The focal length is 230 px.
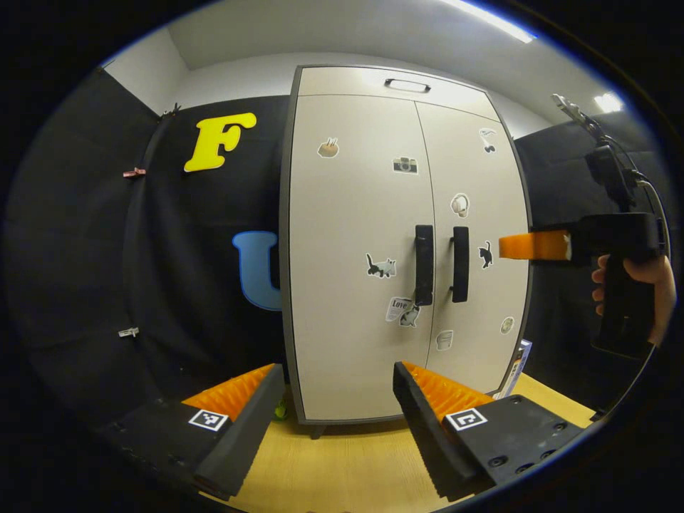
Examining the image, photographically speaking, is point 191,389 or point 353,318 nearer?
point 353,318

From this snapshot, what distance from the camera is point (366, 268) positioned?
37.5 cm

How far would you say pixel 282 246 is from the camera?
0.367 metres

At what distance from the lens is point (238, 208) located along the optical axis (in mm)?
710

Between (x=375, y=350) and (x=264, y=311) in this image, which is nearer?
(x=375, y=350)

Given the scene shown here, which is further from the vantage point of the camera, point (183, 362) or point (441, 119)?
point (183, 362)

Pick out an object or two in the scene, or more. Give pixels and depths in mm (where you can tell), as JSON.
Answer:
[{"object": "wooden floor", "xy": [346, 463]}, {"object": "shoe cabinet", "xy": [382, 242], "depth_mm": 374}]

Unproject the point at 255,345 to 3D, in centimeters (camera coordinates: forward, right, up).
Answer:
(73.4, -31.7, -36.9)

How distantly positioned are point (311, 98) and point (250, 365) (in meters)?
0.973

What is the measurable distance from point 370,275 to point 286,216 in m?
0.179

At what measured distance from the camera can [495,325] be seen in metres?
0.379

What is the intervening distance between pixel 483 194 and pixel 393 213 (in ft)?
0.662

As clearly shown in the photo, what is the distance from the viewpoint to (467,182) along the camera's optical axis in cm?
37.4

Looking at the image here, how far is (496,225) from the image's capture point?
372mm

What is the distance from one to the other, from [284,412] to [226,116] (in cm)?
122.8

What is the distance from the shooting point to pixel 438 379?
0.109m

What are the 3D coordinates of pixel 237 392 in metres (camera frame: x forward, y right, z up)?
(0.095, -0.058, -0.085)

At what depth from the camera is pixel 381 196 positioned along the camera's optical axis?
371 millimetres
